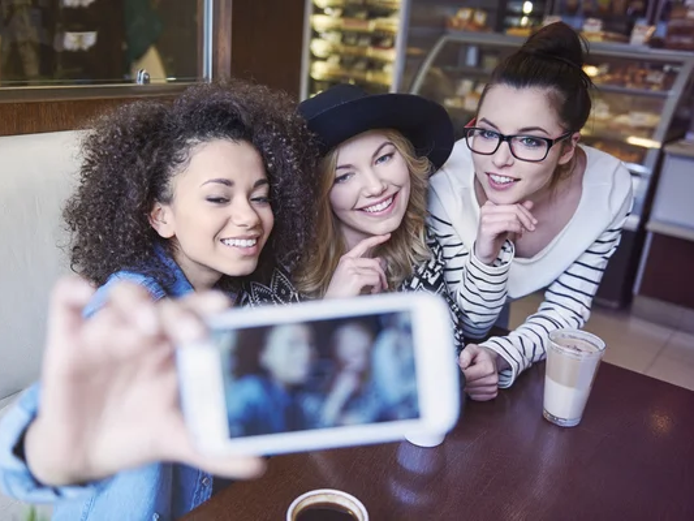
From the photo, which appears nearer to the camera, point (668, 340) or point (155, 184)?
point (155, 184)

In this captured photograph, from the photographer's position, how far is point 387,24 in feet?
12.4

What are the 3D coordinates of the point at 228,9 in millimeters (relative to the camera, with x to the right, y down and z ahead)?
(-270, -571, 1425)

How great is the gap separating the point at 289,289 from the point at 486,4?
3.51 m

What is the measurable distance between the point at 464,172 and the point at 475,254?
0.33 meters

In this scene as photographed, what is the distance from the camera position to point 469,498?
2.53 ft

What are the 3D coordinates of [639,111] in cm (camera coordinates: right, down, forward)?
(142, -73, 308)

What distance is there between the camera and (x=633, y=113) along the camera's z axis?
3.10 meters

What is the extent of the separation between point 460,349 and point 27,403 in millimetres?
913

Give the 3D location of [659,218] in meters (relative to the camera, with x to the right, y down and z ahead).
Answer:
(1.47, -0.20, 2.99)

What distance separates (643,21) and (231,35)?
2.99 metres

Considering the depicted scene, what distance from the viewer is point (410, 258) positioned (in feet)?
3.98

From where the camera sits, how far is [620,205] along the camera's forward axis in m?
1.33

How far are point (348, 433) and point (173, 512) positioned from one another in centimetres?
59

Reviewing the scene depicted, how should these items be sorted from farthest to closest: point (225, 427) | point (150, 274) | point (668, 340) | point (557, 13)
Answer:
point (557, 13)
point (668, 340)
point (150, 274)
point (225, 427)

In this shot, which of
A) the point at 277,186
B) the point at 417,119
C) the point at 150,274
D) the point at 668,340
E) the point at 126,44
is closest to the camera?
the point at 150,274

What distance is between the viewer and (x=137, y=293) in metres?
0.31

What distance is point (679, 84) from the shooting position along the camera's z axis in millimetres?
2890

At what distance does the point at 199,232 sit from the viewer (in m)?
0.58

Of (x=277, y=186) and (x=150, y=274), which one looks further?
(x=277, y=186)

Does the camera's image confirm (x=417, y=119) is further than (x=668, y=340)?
No

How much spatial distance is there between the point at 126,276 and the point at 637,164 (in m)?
2.91

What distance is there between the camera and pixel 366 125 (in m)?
1.07
